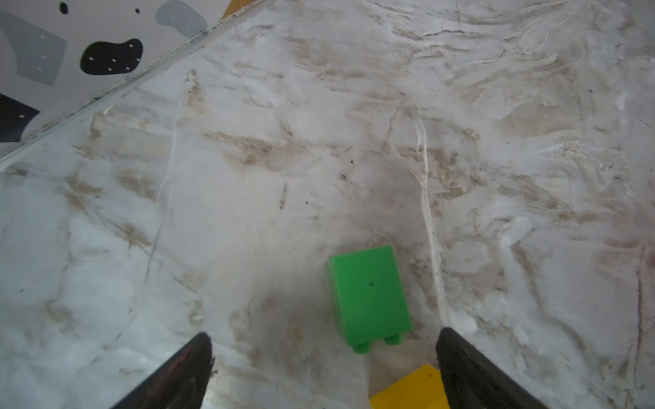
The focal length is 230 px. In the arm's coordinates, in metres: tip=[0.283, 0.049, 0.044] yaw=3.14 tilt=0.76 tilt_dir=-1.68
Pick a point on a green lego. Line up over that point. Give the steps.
Green lego: at (372, 314)
Where the gripper would land: (314, 331)
Error right in the picture ≈ 0.025 m
Error up in the picture ≈ 0.011 m
Picture right, in the arm's axes = (cos(yaw), sin(yaw)) = (cos(3.14), sin(3.14)) = (-1.000, 0.002)
Picture up, in the arm's axes = (-sin(yaw), cos(yaw)) = (-0.002, -1.000)
Move = error right × picture right + error up × picture up = 0.025 × (-1.000, 0.002) + 0.011 × (-0.002, -1.000) = (-0.025, -0.011) m
Target = tip + move = (0.283, 0.049) + (-0.025, -0.011) = (0.258, 0.038) m
Length of the move = √((-0.025)² + (-0.011)²) = 0.027 m
Already lined up (within 0.02 m)? 0.027 ≥ 0.02, so no
